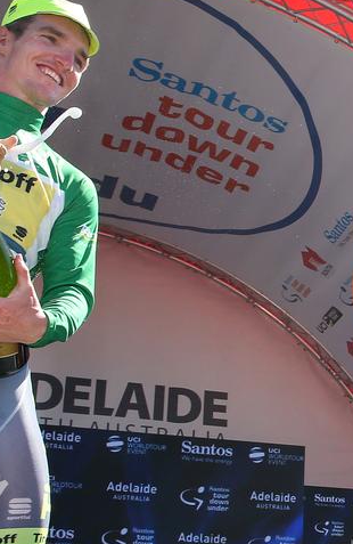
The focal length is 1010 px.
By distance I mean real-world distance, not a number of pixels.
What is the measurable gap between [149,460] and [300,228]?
6.24 ft

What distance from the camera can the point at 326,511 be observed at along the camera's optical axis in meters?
7.18

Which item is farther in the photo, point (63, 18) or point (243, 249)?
point (243, 249)

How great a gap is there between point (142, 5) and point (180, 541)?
340 centimetres

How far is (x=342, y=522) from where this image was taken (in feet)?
23.7

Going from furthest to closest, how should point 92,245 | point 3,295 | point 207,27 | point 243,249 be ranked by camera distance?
1. point 243,249
2. point 207,27
3. point 92,245
4. point 3,295

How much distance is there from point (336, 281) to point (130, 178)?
166cm

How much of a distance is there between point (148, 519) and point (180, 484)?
0.33 m

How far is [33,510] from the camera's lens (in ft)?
7.83

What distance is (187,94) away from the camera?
6.38 m

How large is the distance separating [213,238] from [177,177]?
0.66m

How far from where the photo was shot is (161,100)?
254 inches

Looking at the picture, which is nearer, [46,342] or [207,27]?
[46,342]

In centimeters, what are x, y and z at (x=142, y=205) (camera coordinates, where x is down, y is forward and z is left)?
(-47, 731, 24)

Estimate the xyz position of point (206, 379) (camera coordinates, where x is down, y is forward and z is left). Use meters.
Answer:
(0.82, 7.75, -0.23)

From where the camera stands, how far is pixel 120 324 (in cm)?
765

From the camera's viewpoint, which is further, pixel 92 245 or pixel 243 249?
pixel 243 249

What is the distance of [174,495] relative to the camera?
6720mm

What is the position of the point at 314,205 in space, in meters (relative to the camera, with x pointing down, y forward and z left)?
(-0.45, 6.88, -0.95)

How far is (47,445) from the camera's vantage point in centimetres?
650

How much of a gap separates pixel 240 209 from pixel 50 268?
175 inches

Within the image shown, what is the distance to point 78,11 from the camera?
298 cm

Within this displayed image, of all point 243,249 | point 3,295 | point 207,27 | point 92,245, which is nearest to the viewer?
point 3,295
